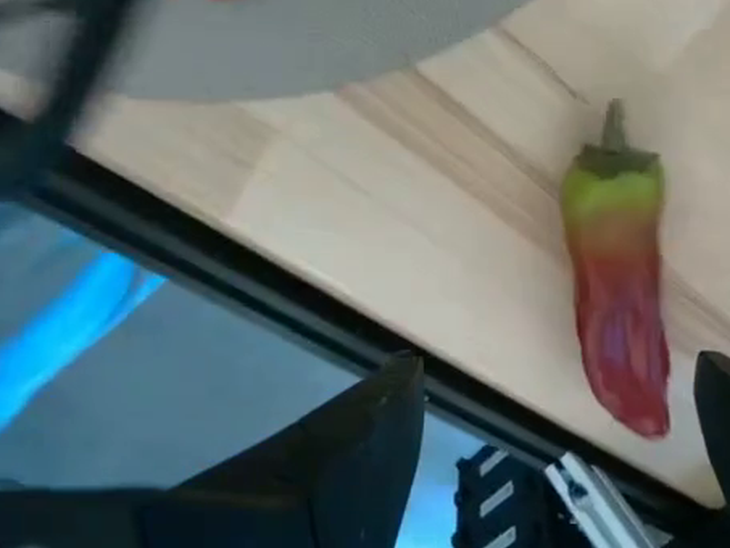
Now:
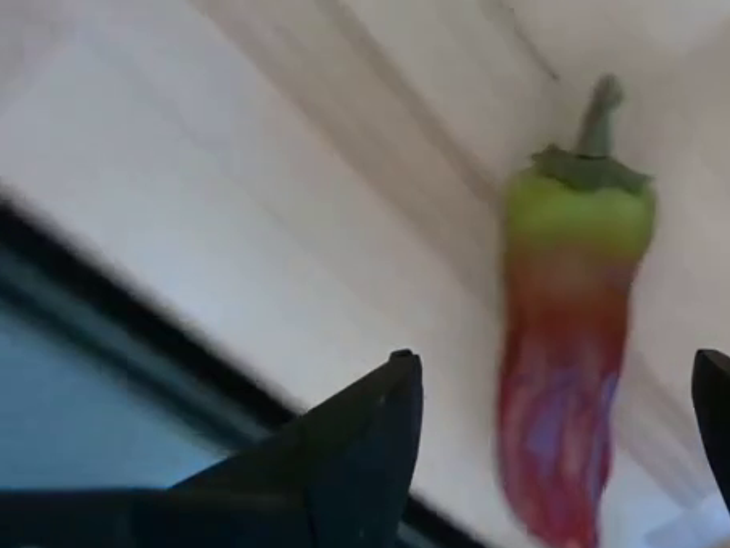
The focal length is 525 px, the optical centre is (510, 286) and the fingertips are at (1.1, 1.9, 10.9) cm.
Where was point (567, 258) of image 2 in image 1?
[608, 223]
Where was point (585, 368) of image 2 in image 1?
[634, 293]
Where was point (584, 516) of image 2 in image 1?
[654, 400]
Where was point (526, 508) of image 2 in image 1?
[610, 401]
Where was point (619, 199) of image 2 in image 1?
[635, 178]
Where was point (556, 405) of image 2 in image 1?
[618, 321]
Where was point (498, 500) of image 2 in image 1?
[591, 397]
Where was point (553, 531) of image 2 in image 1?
[631, 413]
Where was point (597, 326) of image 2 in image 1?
[637, 263]
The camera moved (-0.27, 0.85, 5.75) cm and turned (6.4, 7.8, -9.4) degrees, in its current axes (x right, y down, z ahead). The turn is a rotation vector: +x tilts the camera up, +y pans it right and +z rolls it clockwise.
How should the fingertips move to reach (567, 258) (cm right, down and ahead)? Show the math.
In image 1: (608, 223)
Lens distortion: small
With the camera's turn undone = (608, 223) rotated by (-6.4, -7.8, 9.4) degrees = (539, 293)
Disparity in y = 293 - 258 = 35 px
Pixels from centre = 293 - 286 = 7 px
Depth = (focal length * move down - pixels from centre * move ahead) / disparity = (525 * 0.85 - 7 * 5.75) / 35 = (446.25 - 40.25) / 35 = 406 / 35 = 11.6 cm
Right of the camera = (x - centre x) * depth / focal length = (567 - 510) * 11.6 / 525 = 1.3 cm
Down from the camera = (y - centre y) * depth / focal length = (258 - 286) * 11.6 / 525 = -0.6 cm
From the fingertips = (right, down, depth) - fingertips = (1.3, -0.6, 11.6) - (1.1, 1.9, 10.9) = (0.2, -2.5, 0.7) cm
Is that point where the fingertips would close? no
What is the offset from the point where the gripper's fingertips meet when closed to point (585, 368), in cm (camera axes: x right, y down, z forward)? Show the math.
In image 1: (634, 293)
Lens distortion: small
With the camera's turn undone = (634, 293) rotated by (-6.4, -7.8, 9.4) degrees = (554, 365)
Disparity in x = 554 - 585 = -31 px
Pixels from centre = 554 - 510 = 44 px
Depth = (focal length * move right - pixels from centre * move ahead) / disparity = (525 * (-0.27) - 44 * 5.75) / (-31) = (-141.75 - 253) / (-31) = -394.75 / (-31) = 12.7 cm
Right of the camera = (x - centre x) * depth / focal length = (585 - 510) * 12.7 / 525 = 1.8 cm
Down from the camera = (y - centre y) * depth / focal length = (368 - 286) * 12.7 / 525 = 2.0 cm
From the fingertips = (right, down, depth) - fingertips = (1.8, 2.0, 12.7) - (1.1, 1.9, 10.9) = (0.7, 0.1, 1.8) cm
Is that point where the fingertips would close? no
